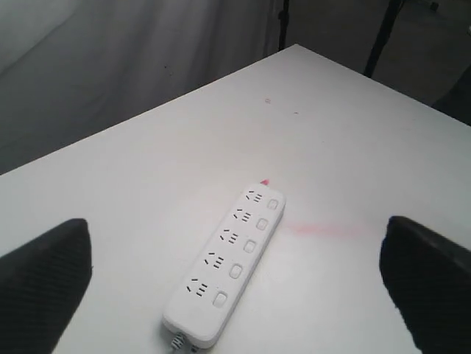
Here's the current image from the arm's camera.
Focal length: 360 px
### Set the gripper width for the power strip: how wide is it? (in cm)
7.2 centimetres

